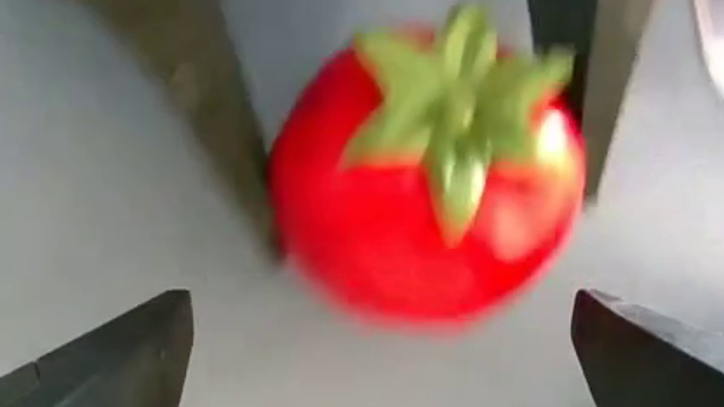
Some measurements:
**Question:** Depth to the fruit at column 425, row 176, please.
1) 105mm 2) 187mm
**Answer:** 1)

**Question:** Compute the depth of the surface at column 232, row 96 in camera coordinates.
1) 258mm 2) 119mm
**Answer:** 2)

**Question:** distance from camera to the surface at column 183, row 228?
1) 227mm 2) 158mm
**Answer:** 2)

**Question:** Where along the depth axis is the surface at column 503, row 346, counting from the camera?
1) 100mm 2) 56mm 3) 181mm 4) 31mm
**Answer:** 3)

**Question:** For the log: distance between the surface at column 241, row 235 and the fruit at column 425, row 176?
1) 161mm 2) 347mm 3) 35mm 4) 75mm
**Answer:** 4)

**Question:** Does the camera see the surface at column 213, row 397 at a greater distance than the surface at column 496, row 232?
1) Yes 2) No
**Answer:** 1)

